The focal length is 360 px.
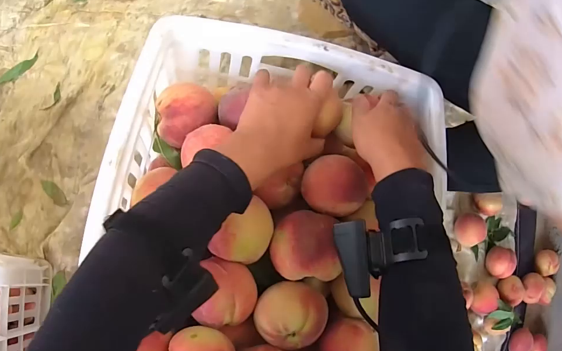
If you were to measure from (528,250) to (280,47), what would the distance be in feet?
2.540

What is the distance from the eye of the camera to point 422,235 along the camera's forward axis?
27.6cm

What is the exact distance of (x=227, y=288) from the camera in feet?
1.120

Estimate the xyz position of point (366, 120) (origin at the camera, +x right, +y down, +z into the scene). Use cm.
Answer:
(9.0, -6.0, 36.8)

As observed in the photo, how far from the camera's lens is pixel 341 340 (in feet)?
1.166

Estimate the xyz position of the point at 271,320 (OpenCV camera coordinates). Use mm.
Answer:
(-9, 144, 337)

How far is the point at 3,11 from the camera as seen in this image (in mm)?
664

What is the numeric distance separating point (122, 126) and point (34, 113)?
457 mm

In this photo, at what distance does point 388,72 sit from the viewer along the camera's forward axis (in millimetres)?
404

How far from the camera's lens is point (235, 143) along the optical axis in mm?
340

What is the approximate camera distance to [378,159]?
331mm

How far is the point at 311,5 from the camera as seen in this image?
2.042 ft

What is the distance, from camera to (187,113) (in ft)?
1.280

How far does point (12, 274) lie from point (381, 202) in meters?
0.504

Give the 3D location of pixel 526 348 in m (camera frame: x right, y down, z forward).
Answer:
(0.587, 0.372, 0.618)

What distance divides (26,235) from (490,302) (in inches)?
36.15

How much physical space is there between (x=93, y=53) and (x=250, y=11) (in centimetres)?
35.3
